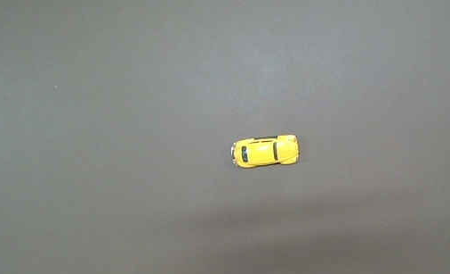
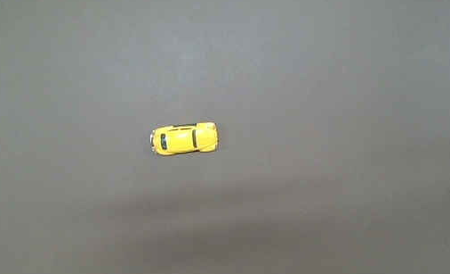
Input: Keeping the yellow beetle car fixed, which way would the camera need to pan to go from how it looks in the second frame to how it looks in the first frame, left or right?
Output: Left
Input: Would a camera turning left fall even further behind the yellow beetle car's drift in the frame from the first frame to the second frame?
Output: No
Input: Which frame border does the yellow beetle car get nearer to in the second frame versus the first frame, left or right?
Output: Left
